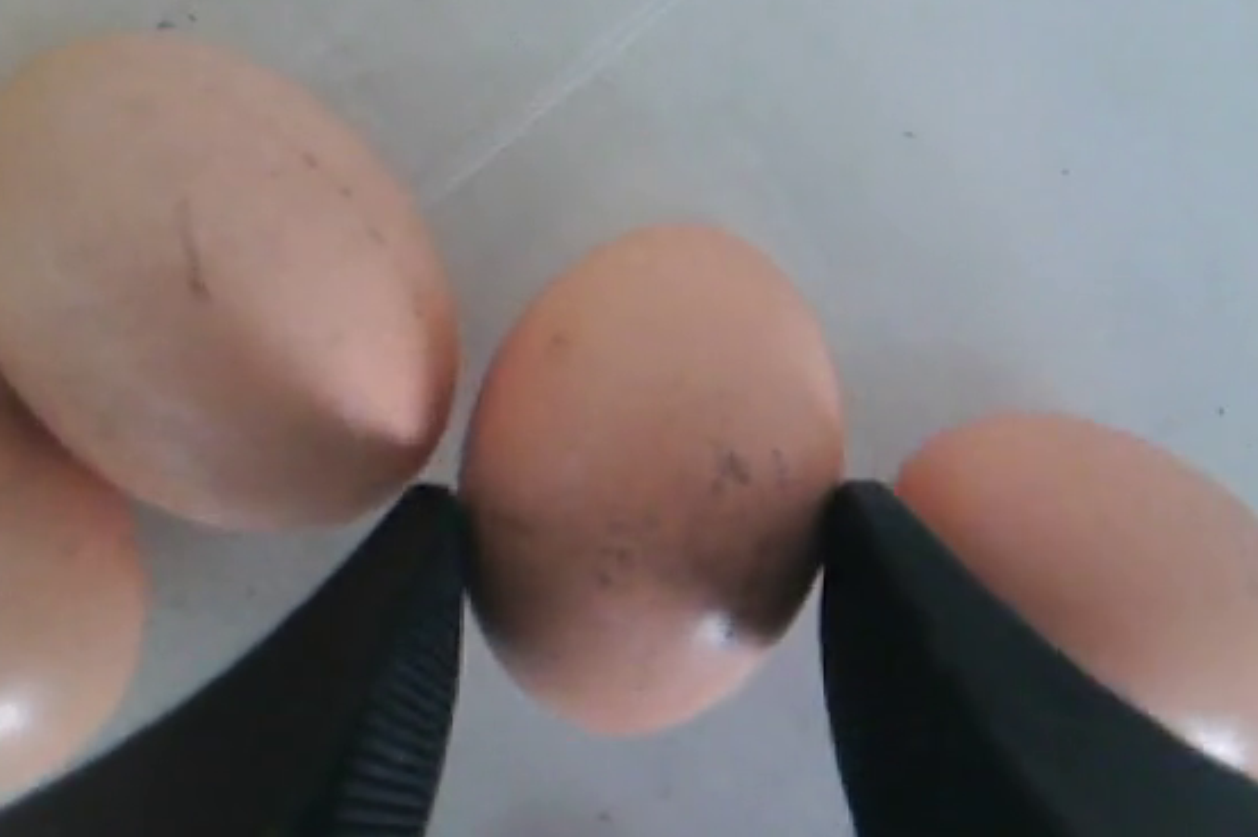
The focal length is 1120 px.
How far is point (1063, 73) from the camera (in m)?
0.160
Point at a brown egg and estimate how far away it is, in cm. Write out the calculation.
Location: (205, 280)
Edges: (7, 86), (403, 481)
Size in pixels = sqrt((403 - 7)^2 + (481 - 86)^2) = 559 px
True size: about 5.7 cm
Distance from the camera = focal length * true size / size in pixels = 1120 * 5.7 / 559 = 11.4 cm
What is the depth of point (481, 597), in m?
0.117
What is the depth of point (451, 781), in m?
0.154
